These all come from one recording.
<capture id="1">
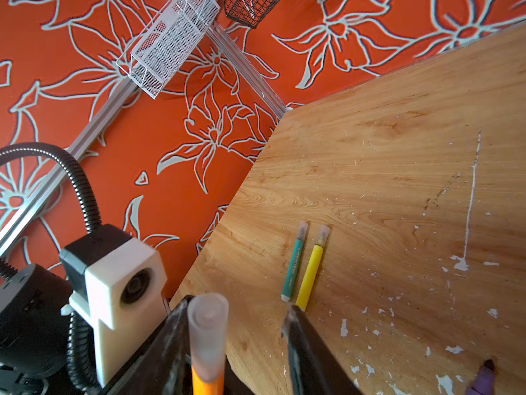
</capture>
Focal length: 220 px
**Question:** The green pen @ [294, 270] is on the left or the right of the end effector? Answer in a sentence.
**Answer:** Horizontally, the green pen @ [294, 270] is offset from the gripper to the right.

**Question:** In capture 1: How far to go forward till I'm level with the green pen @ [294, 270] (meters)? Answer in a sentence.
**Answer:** Along where the gripper points, the separation between its tips and the green pen @ [294, 270] is 0.211 m.

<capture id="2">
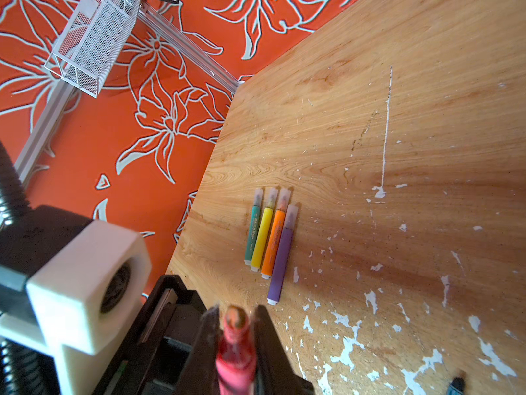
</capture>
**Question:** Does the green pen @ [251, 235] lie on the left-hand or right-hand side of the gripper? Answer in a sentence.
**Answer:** The green pen @ [251, 235] lies to the gripper's right.

